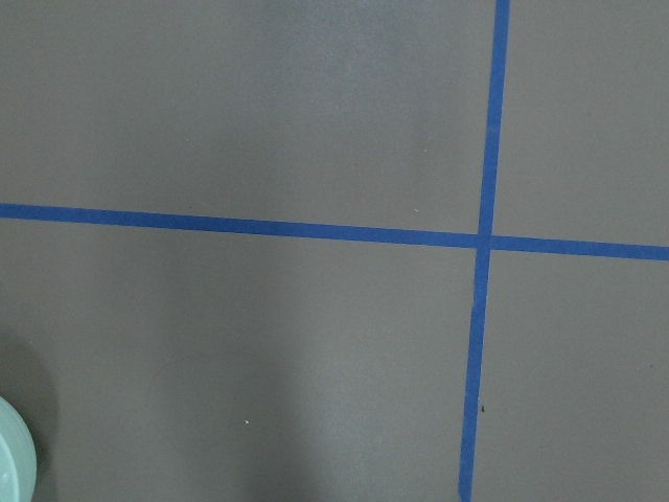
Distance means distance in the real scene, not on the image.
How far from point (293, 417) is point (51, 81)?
288 mm

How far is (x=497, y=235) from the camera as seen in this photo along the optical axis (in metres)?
0.342

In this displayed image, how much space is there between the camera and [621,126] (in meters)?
0.340

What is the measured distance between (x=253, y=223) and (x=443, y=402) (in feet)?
0.610

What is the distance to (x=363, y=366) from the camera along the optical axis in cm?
34.3

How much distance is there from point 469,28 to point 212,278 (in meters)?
0.250

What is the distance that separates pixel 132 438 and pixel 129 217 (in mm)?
157

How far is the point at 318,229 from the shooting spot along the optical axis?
33.9cm

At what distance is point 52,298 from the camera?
0.336 meters

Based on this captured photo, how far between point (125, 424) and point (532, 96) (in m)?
0.368

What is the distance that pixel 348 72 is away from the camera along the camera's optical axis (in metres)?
0.335

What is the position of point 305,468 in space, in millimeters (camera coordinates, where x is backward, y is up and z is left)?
(-345, -157, 21)

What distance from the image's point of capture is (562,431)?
0.348m

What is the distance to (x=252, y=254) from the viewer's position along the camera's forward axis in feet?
1.110

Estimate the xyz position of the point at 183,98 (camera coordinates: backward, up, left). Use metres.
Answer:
(-0.333, 0.104, 0.104)

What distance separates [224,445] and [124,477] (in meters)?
0.074

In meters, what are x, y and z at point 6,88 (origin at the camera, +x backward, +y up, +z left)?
(-0.330, 0.111, 0.226)

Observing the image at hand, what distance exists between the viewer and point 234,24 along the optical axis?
332 mm
